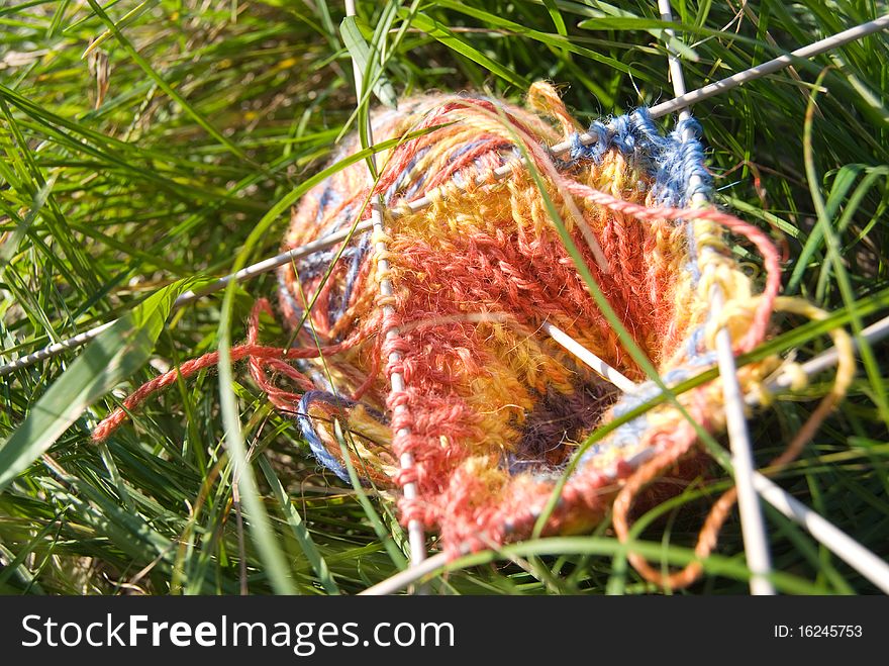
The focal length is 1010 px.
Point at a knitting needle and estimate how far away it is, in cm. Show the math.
Pixel: (589, 358)
Edge pixels: (542, 323), (632, 389)
Apparent size = √((632 − 542)² + (389 − 323)²) = 112 px
Physical size ≈ 2.5 cm
Distance = focal length × physical size ÷ apparent size = 1010 × 2.5 ÷ 112 = 22.5 cm
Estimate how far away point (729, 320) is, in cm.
19.3
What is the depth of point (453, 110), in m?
0.248
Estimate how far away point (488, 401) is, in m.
0.236
